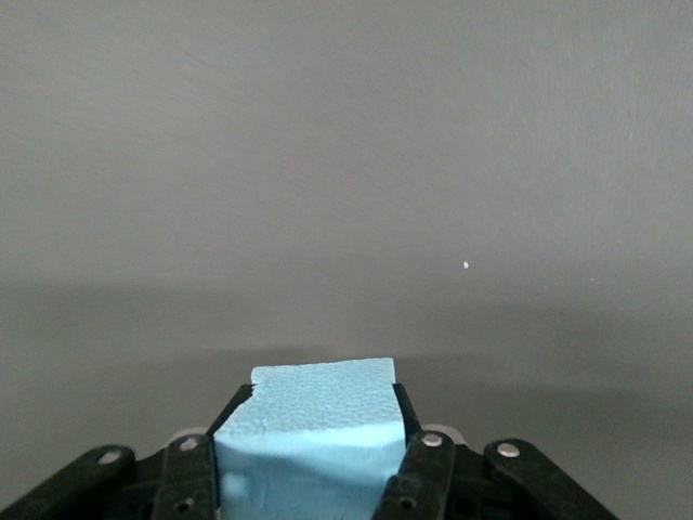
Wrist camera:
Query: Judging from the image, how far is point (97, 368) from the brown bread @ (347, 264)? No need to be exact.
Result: This photo doesn't show any brown bread.
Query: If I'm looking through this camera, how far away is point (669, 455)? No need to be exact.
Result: Approximately 0.25 m.
